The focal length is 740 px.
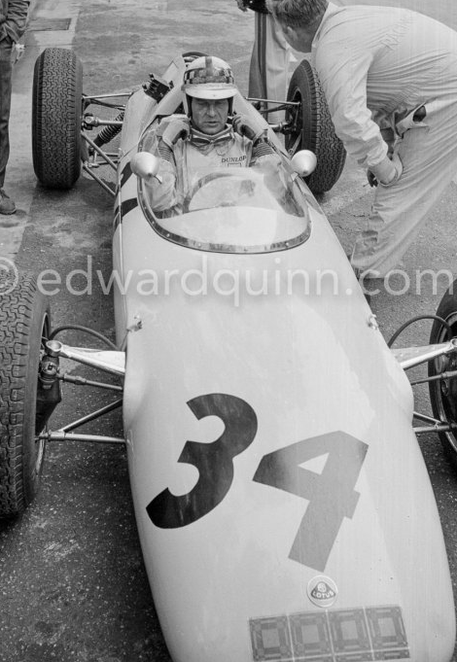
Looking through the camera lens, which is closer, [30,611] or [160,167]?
[30,611]

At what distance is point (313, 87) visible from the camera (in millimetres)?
5231

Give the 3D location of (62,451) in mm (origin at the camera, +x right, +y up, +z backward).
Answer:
(-750, -545, -3349)

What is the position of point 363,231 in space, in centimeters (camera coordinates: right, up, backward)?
(85, 62, -464)

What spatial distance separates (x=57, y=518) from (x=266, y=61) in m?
4.76

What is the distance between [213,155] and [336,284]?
135 centimetres

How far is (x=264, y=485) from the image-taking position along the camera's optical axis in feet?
7.55

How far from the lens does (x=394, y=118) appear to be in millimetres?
4412

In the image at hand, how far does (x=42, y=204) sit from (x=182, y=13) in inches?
268

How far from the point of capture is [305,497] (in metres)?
2.27

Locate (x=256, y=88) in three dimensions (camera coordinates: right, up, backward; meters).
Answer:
(0.25, 2.20, -6.68)

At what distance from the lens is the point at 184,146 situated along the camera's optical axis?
4015 mm

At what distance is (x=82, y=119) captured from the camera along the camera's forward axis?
17.2 ft

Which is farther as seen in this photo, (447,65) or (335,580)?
(447,65)

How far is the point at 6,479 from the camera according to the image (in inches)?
103

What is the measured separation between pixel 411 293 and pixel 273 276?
215 centimetres

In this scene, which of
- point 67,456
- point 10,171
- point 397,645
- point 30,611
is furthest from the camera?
point 10,171

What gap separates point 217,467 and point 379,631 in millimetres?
669

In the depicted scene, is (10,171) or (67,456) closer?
(67,456)

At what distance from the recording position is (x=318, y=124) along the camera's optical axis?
5.19 meters

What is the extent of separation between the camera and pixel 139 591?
2715mm

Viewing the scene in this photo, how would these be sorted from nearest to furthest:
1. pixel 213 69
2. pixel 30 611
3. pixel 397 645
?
pixel 397 645
pixel 30 611
pixel 213 69

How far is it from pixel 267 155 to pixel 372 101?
1001 millimetres
